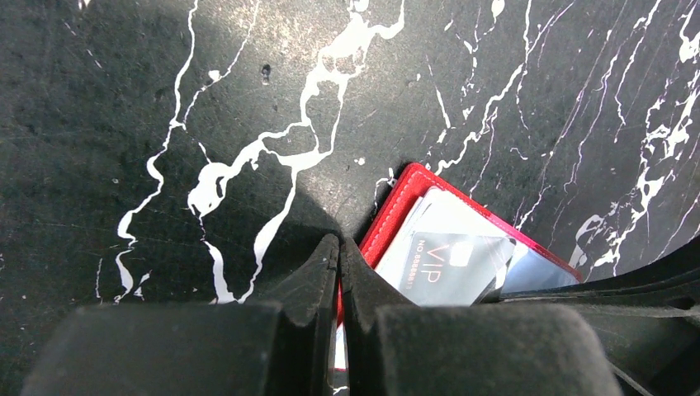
Figure out whether point 418,162 or point 498,200 is nearer the camera.
A) point 418,162
B) point 498,200
-> A
Between point 498,200 and point 246,277, what's the distance?
A) 0.01 metres
B) 0.12 metres
C) 0.03 metres
D) 0.06 metres
-> B
Estimate how far from the lens point 246,277 is.
A) 0.30 metres
B) 0.14 metres
-> B
Point 290,60 and point 561,134: distance?
A) 0.03 metres
B) 0.08 metres
C) 0.05 metres
D) 0.14 metres
-> D
Between point 290,60 and point 499,222, what's closest to the camera?
A) point 499,222
B) point 290,60
-> B
Can you measure point 499,222 to point 418,162?
A) 0.10 metres
B) 0.06 metres
C) 0.15 metres
-> B
In this picture, how far from the camera is point 413,278?
A) 0.25 metres
B) 0.16 metres
-> B
